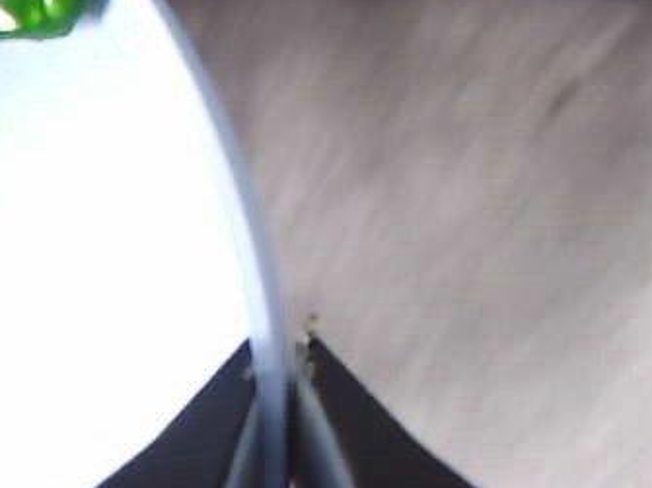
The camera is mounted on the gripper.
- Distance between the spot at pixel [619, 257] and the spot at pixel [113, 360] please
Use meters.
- 0.119m.
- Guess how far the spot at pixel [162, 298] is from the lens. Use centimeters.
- 15.3cm.
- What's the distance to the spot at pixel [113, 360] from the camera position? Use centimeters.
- 16.2cm.
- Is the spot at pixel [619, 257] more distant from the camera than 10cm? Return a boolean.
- True
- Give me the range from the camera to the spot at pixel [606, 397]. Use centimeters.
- 21.3cm.
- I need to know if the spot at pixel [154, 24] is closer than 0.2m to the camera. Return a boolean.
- True
